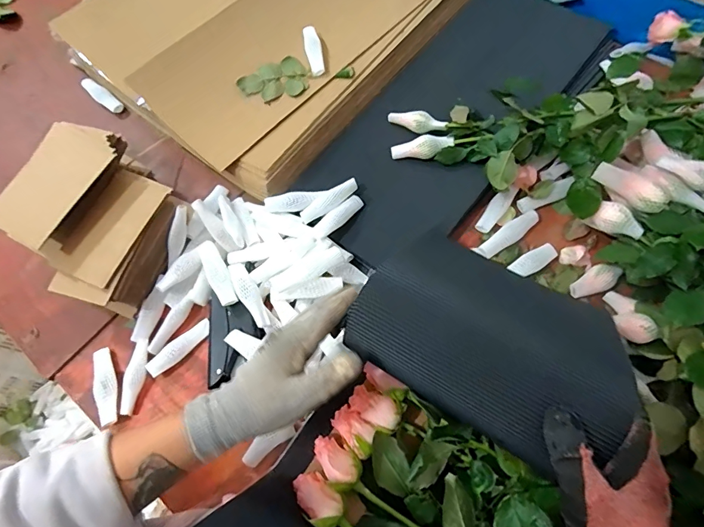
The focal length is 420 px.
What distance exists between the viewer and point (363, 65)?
0.631 metres

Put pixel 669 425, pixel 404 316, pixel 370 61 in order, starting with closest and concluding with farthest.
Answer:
pixel 404 316
pixel 669 425
pixel 370 61

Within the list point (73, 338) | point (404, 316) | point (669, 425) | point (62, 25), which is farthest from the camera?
point (62, 25)

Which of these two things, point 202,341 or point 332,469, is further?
point 202,341

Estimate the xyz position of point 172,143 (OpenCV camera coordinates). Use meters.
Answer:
(-0.274, -0.184, 0.642)

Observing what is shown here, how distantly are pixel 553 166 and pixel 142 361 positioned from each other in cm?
60.1

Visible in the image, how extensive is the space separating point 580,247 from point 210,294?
48.4 centimetres

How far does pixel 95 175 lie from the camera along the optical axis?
0.500 m

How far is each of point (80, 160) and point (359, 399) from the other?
1.448 ft

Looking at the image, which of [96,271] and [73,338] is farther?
[73,338]

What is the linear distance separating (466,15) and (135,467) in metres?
0.792

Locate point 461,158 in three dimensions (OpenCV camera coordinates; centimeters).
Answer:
(15.0, -14.4, 57.5)

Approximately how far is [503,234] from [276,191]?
0.305 meters

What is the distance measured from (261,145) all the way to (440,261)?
0.322m

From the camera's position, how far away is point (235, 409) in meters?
0.317

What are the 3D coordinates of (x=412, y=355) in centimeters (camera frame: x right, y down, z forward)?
(4.9, 7.5, 34.2)

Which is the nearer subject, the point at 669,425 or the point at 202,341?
the point at 669,425

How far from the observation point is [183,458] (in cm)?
31.1

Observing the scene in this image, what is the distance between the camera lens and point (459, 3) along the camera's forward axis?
700mm

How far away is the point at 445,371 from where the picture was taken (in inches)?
13.21

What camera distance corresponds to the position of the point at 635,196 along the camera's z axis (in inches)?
19.45

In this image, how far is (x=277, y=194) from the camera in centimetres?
55.9

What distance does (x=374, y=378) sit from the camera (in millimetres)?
418
